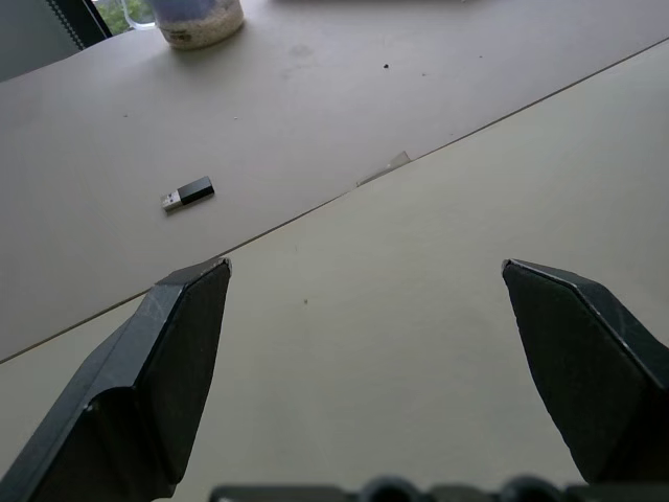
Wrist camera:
[request] What's the distance from my viewpoint to the point at (194, 393)? Report lengths in cm.
[reply] 7.7 centimetres.
[request] What's the distance from my viewpoint to the point at (207, 52)? Report lengths in cm.
[reply] 40.9 centimetres.
[request] What's the distance from my viewpoint to the point at (543, 385)? Report lengths in cm.
[reply] 8.7 centimetres.
